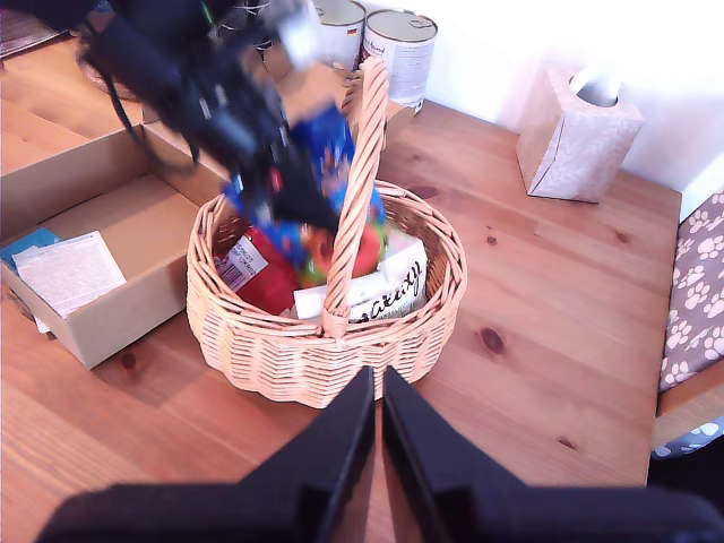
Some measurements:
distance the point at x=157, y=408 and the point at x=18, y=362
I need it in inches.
5.0 in
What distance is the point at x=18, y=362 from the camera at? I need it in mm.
427 mm
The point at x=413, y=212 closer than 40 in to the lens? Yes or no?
Yes
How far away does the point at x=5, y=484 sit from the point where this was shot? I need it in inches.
14.3 in
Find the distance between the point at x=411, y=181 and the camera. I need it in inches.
26.2 in
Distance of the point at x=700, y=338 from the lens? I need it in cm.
47.7 cm
